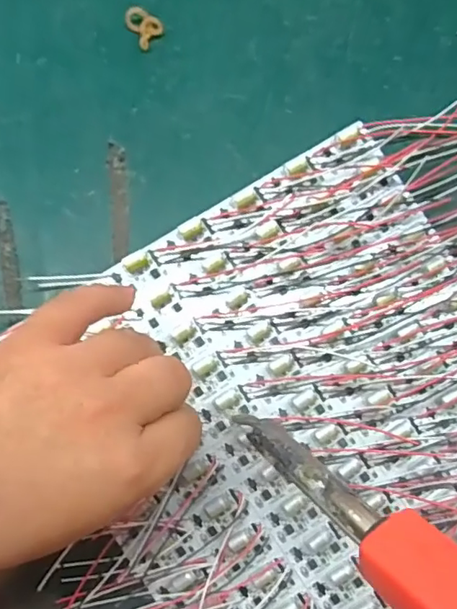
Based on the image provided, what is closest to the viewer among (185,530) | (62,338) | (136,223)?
(62,338)

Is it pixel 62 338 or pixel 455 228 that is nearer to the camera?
pixel 62 338

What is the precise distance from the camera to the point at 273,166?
332 mm

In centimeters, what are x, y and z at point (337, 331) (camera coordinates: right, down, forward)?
(6.2, 1.8, 29.2)

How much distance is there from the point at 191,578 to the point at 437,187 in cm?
25.9

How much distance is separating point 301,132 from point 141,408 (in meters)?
0.203

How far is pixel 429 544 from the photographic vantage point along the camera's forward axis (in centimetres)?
15.7

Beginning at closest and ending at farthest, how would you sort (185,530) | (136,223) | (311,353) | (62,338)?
(62,338) → (185,530) → (311,353) → (136,223)

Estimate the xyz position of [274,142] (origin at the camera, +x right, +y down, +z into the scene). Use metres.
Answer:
(0.030, -0.087, 0.337)

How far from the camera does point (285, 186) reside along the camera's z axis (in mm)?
322

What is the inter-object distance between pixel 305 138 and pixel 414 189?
0.231ft

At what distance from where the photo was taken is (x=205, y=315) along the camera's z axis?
0.302 m

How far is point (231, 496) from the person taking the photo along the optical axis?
0.268 meters

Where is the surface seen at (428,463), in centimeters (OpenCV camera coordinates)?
(11.0, 8.7, 26.4)

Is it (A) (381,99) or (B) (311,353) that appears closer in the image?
(B) (311,353)

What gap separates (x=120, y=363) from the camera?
22.3 cm

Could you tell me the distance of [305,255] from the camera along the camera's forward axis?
0.308 meters

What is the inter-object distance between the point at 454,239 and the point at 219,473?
19.0 cm

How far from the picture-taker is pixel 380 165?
0.323m

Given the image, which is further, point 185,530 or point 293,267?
point 293,267

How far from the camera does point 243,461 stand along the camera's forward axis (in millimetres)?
274

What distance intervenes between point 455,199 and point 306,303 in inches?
4.25

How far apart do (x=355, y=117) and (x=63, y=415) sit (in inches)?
9.73
